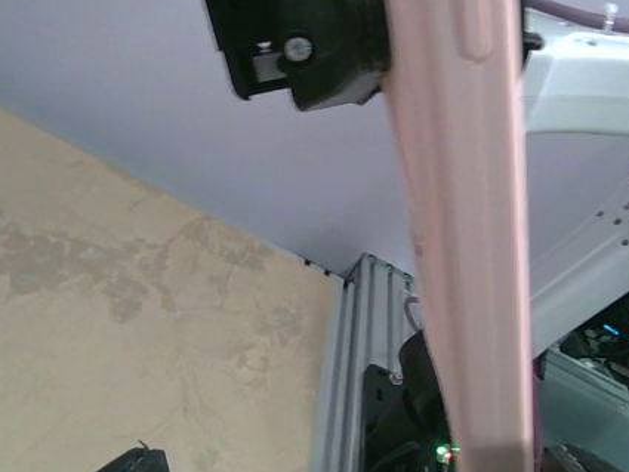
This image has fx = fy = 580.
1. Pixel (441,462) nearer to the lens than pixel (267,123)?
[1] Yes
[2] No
1
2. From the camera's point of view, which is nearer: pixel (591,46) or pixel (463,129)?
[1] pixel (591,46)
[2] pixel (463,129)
2
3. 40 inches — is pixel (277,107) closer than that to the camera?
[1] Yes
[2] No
1
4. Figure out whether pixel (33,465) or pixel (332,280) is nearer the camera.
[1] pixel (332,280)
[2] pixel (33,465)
2
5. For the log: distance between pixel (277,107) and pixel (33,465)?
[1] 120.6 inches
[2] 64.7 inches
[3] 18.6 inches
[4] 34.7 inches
3
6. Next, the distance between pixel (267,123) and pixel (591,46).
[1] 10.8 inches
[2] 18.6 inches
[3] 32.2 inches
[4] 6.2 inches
2
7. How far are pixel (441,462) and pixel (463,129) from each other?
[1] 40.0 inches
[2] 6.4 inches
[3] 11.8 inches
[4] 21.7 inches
4
